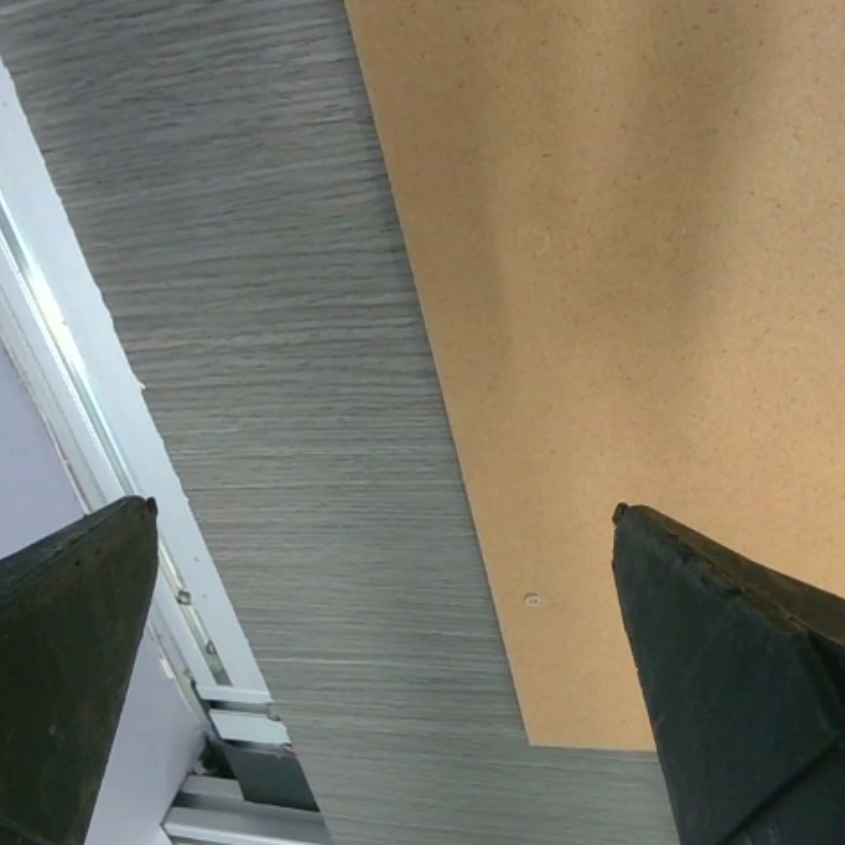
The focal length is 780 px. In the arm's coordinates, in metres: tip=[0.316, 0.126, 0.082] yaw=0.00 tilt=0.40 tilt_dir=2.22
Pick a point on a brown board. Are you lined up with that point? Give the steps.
Brown board: at (779, 212)
Where the gripper would land: (447, 360)
Error right in the image: about 0.070 m
Error up in the image: about 0.045 m
Image right, in the arm's axes = (cos(yaw), sin(yaw)) = (cos(0.00), sin(0.00)) = (1.000, 0.000)
Image up, in the arm's axes = (-sin(yaw), cos(yaw)) = (0.000, 1.000)
Move = error right * image right + error up * image up = 0.070 * (1.000, 0.000) + 0.045 * (0.000, 1.000) = (0.070, 0.045) m
New position = tip + move = (0.316, 0.126) + (0.070, 0.045) = (0.386, 0.171) m
Length of the move = sqrt(0.070^2 + 0.045^2) = 0.083 m
Lined up (within 0.02 m)? 0.083 >= 0.02, so no
